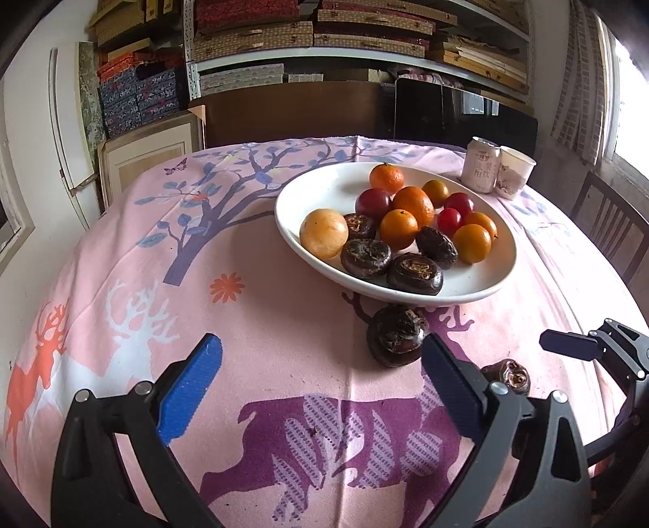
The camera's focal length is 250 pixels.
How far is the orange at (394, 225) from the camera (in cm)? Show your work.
Physical size ≈ 3.4 cm
Edges: (384, 215), (412, 242)
Size in the image = √((412 - 384)² + (242 - 215)²) = 39 px
Distance = focal length × physical size / size in the image = 250 × 3.4 / 39 = 21.8 cm
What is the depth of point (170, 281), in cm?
20.7
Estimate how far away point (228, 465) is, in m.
0.102
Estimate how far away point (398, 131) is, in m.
0.969
